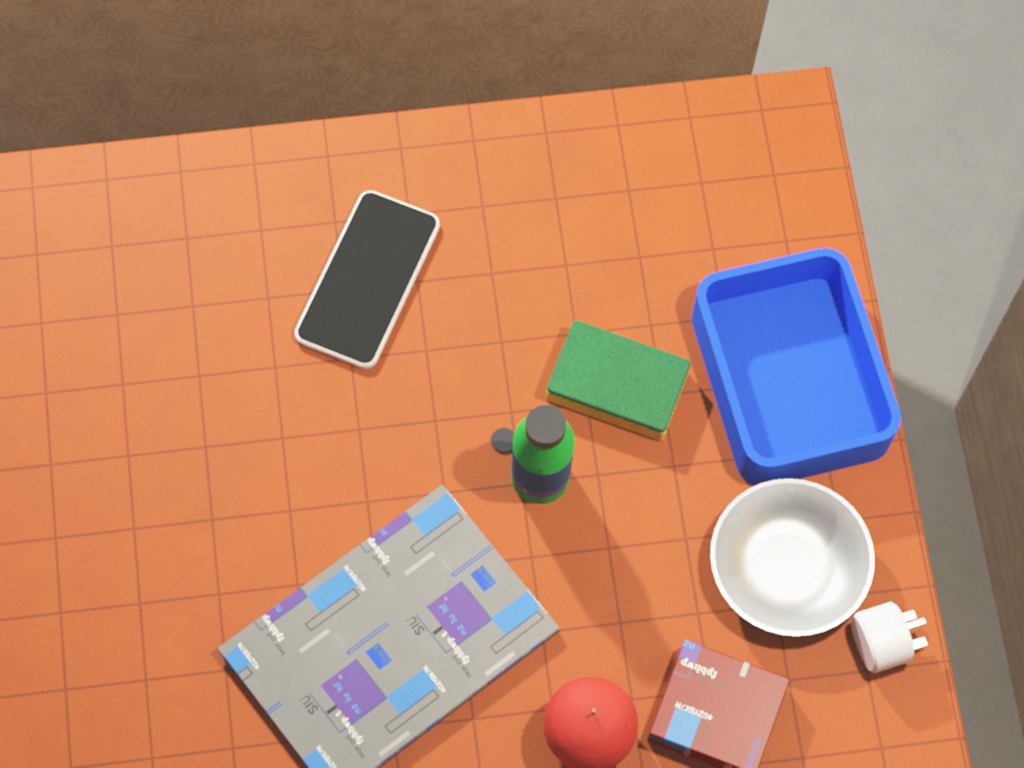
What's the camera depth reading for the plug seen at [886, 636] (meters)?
The camera is 1.82 m from the plug seen at [886, 636].
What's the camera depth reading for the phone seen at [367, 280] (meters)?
The camera is 1.95 m from the phone seen at [367, 280].
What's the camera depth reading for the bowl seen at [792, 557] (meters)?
The camera is 1.88 m from the bowl seen at [792, 557].
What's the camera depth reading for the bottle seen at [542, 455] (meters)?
The camera is 1.81 m from the bottle seen at [542, 455].
